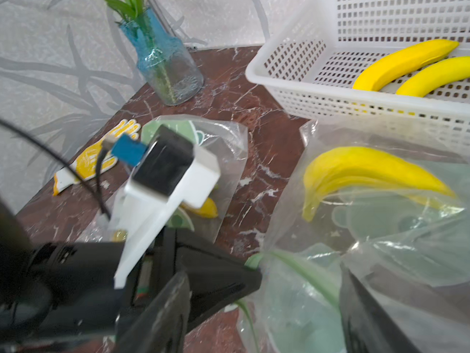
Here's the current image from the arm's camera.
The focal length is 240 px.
lateral correction for the yellow banana near [348, 165]: right
forward gripper travel left to the yellow banana near [348, 165] (centimeters): 17.0
